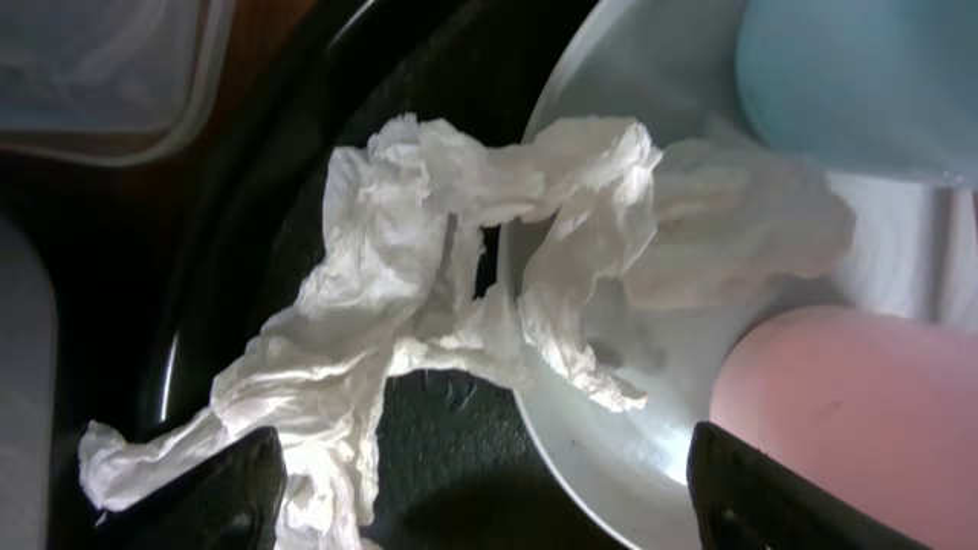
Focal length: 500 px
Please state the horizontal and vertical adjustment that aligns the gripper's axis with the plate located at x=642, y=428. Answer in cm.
The gripper should go 4.6 centimetres to the right and 3.3 centimetres down.
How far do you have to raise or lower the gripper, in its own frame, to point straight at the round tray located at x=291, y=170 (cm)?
Go 4.2 centimetres up.
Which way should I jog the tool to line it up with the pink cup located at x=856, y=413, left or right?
From what I can see, right.
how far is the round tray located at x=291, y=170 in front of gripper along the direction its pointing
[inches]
2.0 inches from the fingertips.
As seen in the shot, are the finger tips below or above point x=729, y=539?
The finger tips appear above point x=729, y=539 in the shot.
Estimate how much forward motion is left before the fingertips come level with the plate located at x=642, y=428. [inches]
Something like 1.6 inches.
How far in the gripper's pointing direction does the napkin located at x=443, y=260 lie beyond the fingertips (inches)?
Close to 1.3 inches.
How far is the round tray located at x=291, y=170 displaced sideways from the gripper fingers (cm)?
Close to 4.8 centimetres to the left.
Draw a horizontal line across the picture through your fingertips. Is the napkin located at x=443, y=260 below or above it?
In the picture, the napkin located at x=443, y=260 is above the fingertips.
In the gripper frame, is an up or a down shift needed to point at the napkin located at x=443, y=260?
It's up in the gripper's frame.
